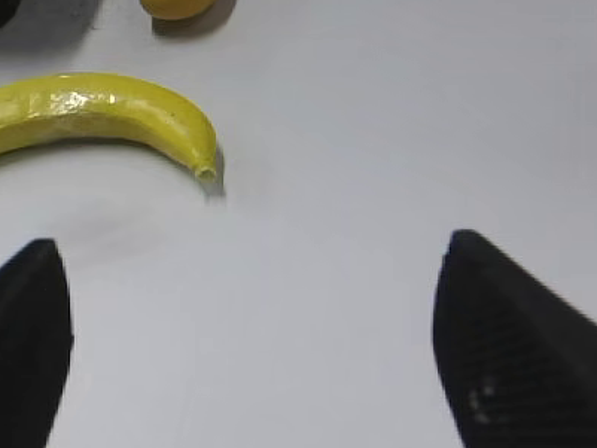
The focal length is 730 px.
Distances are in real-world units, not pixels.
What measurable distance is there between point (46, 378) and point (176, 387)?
23.9cm

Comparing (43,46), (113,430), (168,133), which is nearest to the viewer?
(113,430)

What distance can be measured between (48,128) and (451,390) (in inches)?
12.74

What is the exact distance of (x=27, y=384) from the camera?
0.102 meters

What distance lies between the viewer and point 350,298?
1.217 ft

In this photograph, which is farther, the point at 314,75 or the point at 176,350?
the point at 314,75

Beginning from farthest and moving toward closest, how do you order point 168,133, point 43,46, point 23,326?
point 43,46
point 168,133
point 23,326

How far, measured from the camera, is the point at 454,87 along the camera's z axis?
450mm

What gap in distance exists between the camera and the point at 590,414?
0.251ft

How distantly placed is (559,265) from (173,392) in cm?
20.4

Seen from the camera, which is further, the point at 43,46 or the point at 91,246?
the point at 43,46

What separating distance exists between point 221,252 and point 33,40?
19.6 cm

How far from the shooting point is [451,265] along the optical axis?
114 mm

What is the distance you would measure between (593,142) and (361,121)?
135 mm

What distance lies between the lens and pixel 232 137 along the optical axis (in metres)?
0.419

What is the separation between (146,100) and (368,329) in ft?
0.548

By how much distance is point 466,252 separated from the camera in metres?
0.112

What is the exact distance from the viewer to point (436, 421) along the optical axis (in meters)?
0.343

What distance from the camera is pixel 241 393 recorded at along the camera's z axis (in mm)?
343

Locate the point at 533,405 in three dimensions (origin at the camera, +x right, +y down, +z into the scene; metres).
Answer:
(0.027, 0.021, 0.091)

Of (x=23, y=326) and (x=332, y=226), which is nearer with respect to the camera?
(x=23, y=326)

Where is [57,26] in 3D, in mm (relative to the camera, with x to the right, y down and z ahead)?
(-156, -128, 458)

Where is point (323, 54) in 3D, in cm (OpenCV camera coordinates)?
(1.6, -10.8, 45.9)
